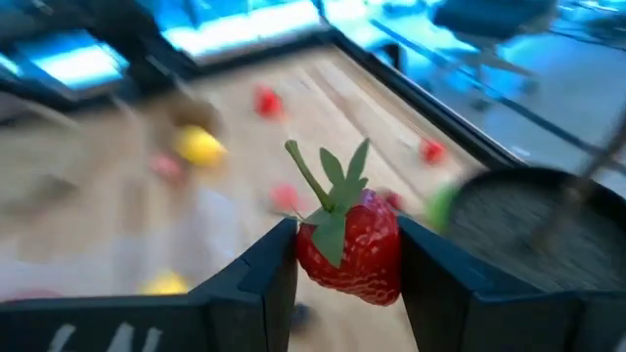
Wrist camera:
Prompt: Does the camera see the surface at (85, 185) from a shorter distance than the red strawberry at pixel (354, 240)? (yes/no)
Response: no

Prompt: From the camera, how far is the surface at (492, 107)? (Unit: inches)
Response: 86.7 in or so.

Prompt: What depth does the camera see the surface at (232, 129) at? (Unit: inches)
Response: Estimated at 18.8 in.

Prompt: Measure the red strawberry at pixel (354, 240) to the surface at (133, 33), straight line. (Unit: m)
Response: roughly 0.575 m

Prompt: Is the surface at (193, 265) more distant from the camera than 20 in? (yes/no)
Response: no

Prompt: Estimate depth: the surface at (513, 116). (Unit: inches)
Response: 82.7 in from the camera.

